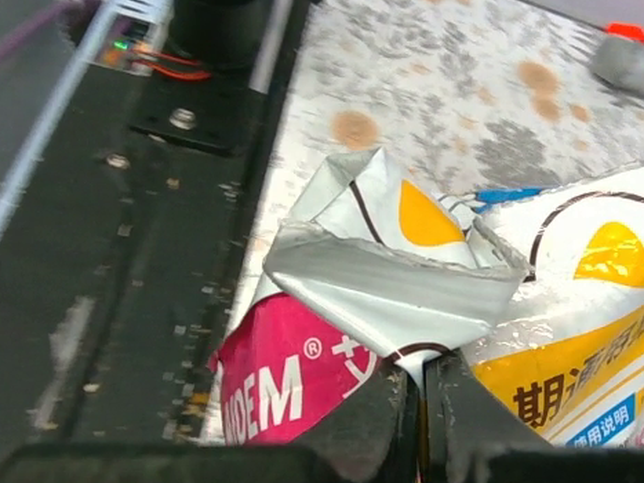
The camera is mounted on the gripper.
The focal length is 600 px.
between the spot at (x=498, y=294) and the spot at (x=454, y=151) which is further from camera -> the spot at (x=454, y=151)
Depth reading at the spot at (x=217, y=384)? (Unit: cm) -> 35.4 cm
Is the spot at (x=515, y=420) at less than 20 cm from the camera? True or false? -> true
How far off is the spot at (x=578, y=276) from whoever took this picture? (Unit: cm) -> 14.4 cm
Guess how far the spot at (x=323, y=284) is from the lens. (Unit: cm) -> 12.6 cm
